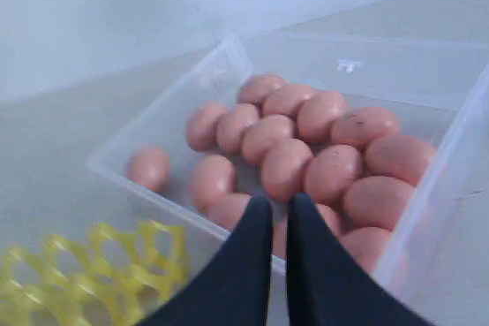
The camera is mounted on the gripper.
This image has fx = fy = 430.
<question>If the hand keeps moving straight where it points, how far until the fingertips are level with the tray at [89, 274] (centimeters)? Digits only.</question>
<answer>18.5</answer>
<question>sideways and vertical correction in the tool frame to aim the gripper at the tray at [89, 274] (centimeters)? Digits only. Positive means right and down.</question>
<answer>-15.1, 17.5</answer>
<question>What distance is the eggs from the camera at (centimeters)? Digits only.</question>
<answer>35.5</answer>
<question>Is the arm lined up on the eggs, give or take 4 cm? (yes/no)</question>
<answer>no</answer>
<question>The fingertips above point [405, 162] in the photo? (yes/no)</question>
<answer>no</answer>
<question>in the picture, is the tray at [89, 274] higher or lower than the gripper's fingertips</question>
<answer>lower</answer>
